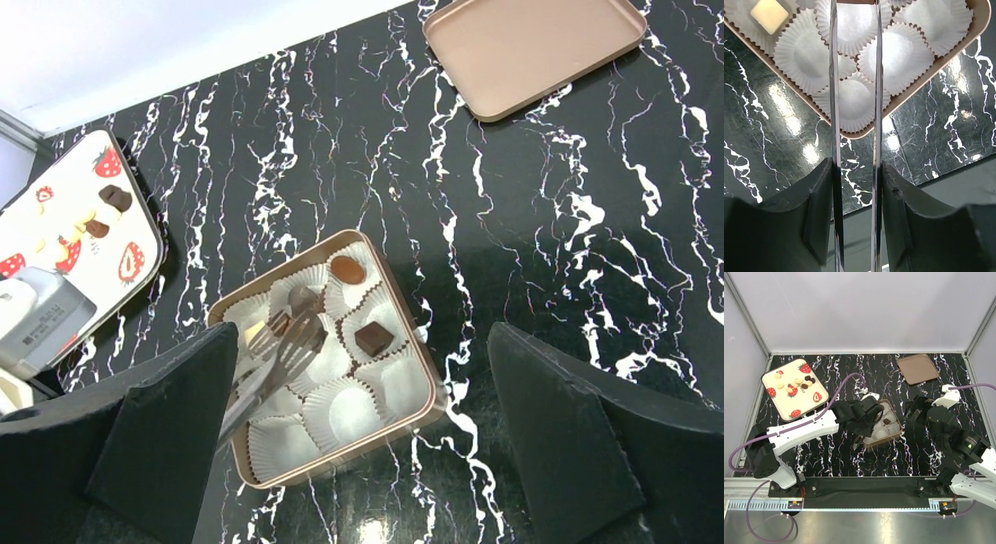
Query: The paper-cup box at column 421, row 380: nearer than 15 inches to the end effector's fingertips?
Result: Yes
